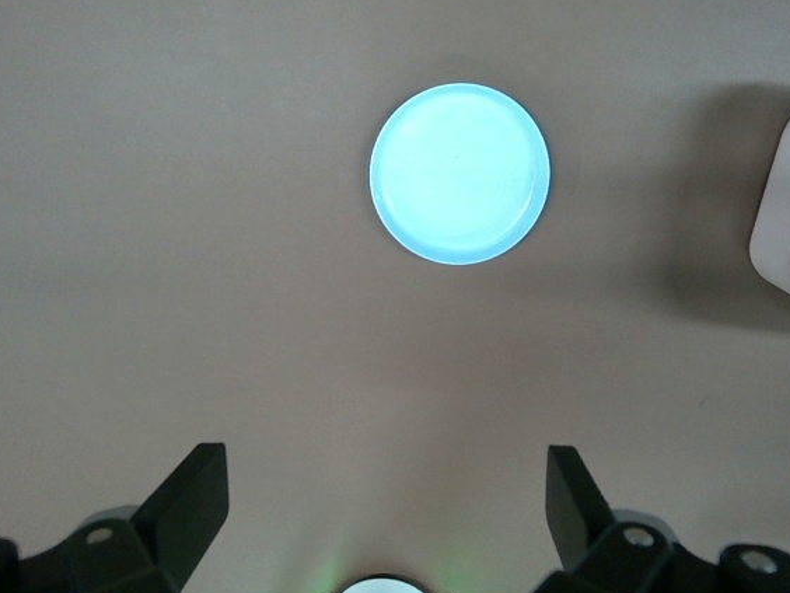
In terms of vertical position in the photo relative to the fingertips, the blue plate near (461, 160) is further up.
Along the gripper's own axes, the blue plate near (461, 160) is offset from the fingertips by 5.2 centimeters to the right, 14.1 centimeters up and 41.6 centimeters forward.
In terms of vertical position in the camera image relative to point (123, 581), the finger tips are further up.
